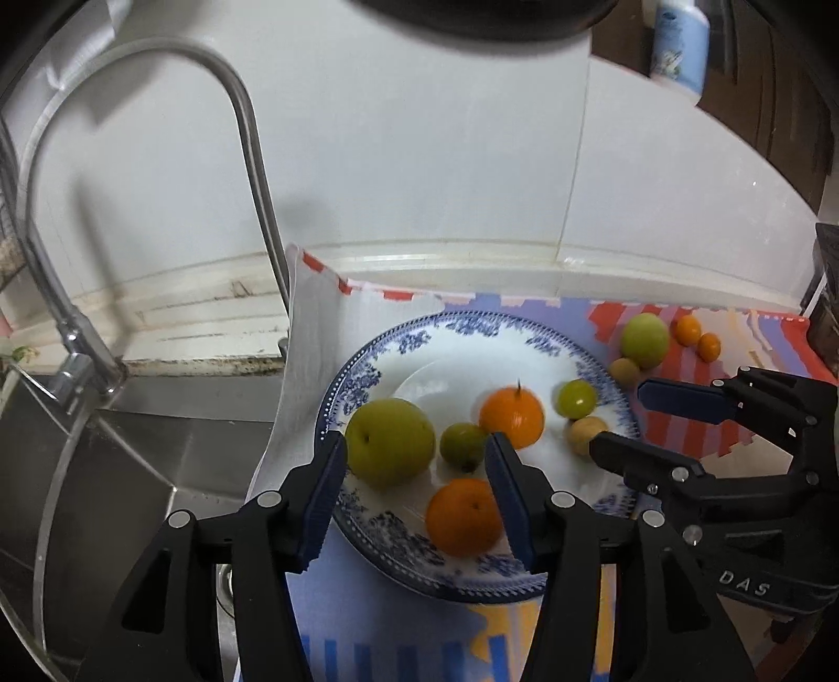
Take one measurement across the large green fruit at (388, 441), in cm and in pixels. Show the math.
Real size ≈ 4.5 cm
Endpoints: (377, 400), (401, 483)
Apparent size = √((401 - 377)² + (483 - 400)²) = 86 px
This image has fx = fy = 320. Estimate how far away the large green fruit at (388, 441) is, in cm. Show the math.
Distance = focal length × real size / apparent size = 320 × 4.5 / 86 = 16.7 cm
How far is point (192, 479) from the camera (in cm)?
32.5
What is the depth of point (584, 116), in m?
0.177
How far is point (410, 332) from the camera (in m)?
0.256
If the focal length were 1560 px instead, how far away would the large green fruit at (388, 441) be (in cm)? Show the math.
Distance = focal length × real size / apparent size = 1560 × 4.5 / 86 = 81.6 cm
